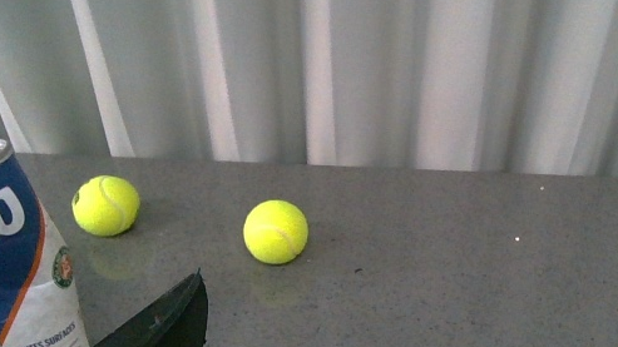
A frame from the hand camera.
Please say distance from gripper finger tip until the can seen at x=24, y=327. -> Measured from the fingertips, the can seen at x=24, y=327 is 29.6 centimetres away.
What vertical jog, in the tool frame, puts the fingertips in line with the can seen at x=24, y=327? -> The gripper's vertical error to the can seen at x=24, y=327, expressed in its own frame, is 15.5 centimetres down.
